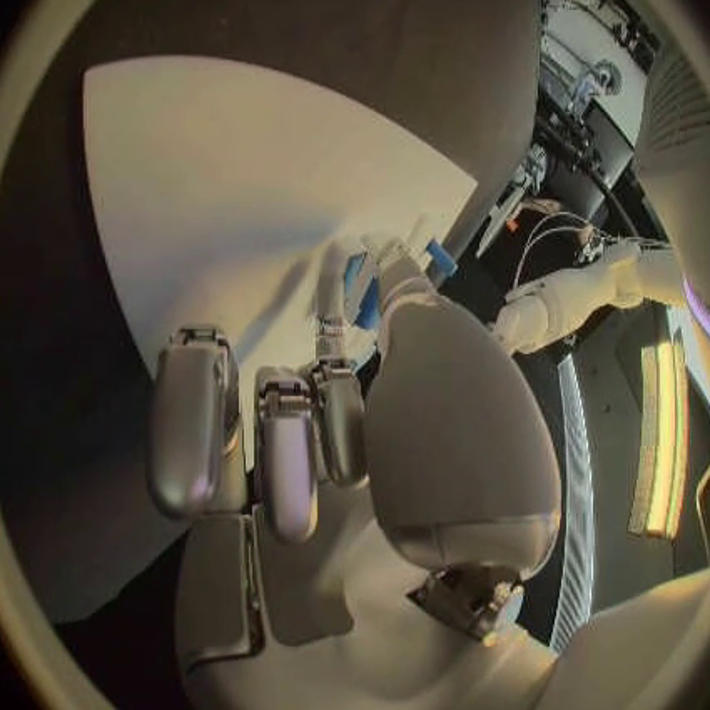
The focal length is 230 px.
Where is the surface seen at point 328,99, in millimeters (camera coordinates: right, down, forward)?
(-12, -79, 65)

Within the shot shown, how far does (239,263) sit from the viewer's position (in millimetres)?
89

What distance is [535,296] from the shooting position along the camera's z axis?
378 millimetres

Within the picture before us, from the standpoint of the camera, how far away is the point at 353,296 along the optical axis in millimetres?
170

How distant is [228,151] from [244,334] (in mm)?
85

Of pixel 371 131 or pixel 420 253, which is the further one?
pixel 420 253

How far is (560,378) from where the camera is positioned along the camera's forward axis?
6.741ft

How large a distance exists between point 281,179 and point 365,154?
0.160 feet

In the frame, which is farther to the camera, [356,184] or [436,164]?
[436,164]

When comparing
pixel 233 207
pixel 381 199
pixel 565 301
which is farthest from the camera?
pixel 565 301

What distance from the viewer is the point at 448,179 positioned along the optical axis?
0.188 meters

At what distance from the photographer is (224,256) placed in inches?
3.19

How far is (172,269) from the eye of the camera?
0.213 ft

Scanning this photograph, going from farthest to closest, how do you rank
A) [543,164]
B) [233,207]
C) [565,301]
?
[543,164], [565,301], [233,207]

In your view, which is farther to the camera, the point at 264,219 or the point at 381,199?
the point at 381,199

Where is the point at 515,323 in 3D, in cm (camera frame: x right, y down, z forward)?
(32.4, -4.9, 38.0)

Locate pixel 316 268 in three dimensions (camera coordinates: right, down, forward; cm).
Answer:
(-2.4, -4.4, 13.6)

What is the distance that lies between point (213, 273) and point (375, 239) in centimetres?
11.9

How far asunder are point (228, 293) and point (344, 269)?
7.3 cm

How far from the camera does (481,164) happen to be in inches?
9.19

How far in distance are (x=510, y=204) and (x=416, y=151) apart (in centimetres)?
170.9

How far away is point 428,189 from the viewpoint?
17.3 cm

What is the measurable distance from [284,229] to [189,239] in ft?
0.147
